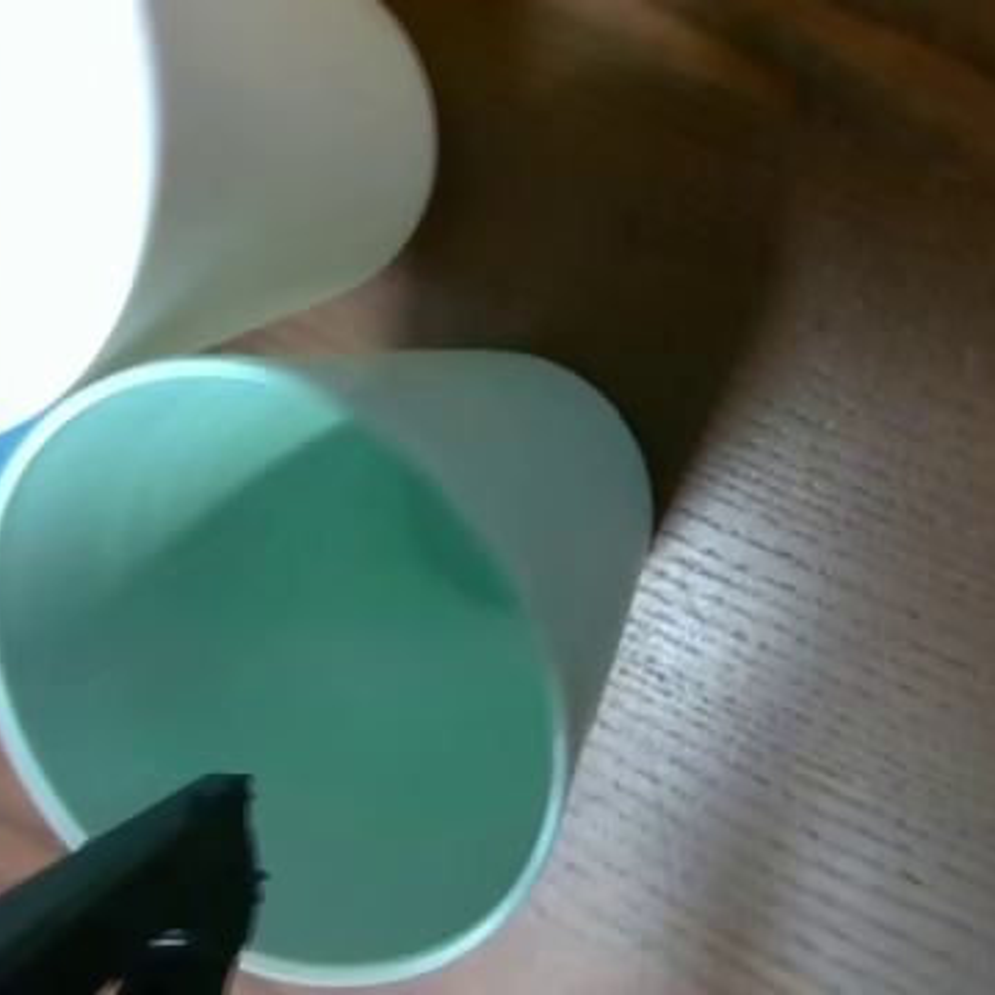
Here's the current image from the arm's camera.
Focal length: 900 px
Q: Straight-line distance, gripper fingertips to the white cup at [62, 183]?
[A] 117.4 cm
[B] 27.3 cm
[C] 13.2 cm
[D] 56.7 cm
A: C
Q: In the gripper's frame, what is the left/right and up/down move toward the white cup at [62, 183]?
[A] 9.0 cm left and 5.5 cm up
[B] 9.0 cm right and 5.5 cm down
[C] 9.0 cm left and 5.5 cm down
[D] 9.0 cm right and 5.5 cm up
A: A
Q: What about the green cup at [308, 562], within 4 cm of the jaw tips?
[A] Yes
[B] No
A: B
